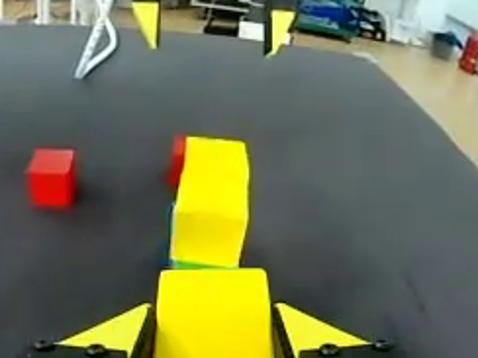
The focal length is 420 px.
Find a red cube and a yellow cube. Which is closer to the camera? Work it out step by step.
Red cube: at (51, 169), depth: about 27.0 cm
Yellow cube: at (212, 198), depth: about 17.2 cm
Compare the depths: 17.2 < 27.0
Answer: yellow cube
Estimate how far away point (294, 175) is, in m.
0.359
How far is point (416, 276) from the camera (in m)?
0.270
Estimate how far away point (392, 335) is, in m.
0.224
